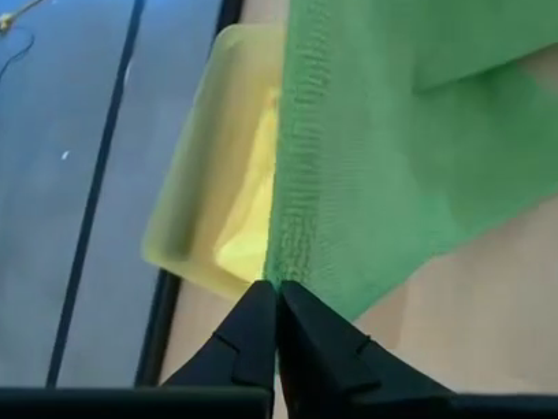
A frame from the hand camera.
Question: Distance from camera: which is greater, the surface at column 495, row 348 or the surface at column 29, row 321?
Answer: surface at column 29, row 321

